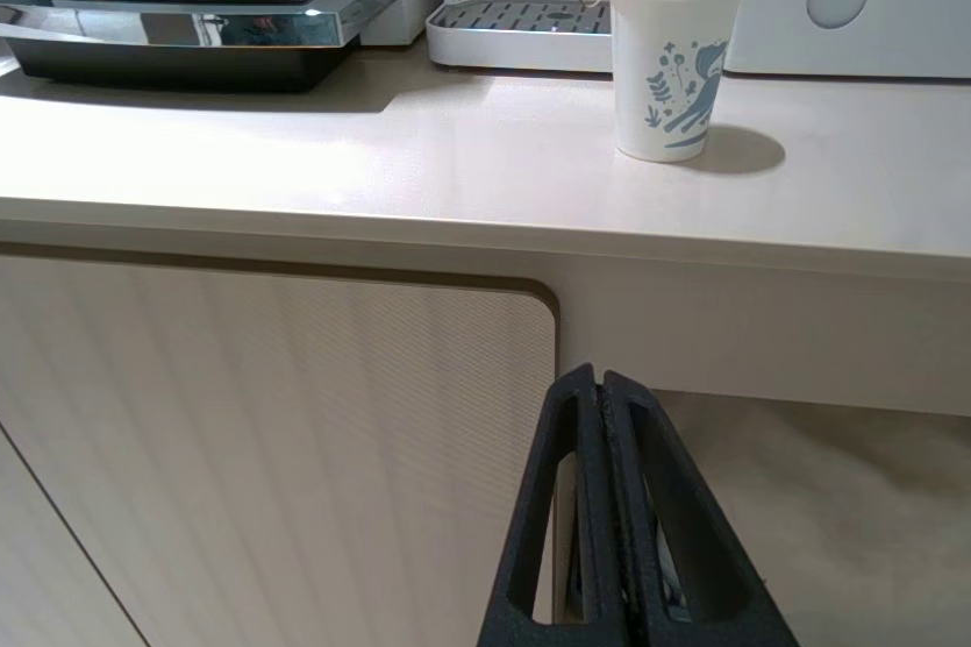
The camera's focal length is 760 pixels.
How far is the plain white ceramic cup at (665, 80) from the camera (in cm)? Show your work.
Actual size: about 5.8 cm
Edge pixels: (614, 80), (720, 80)
Size in the image = 720 - 614 = 106 px
Depth = focal length * actual size / size in the image = 760 * 5.8 / 106 = 41.6 cm
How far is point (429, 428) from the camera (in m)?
0.485
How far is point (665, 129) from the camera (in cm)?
42.9
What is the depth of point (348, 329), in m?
0.439
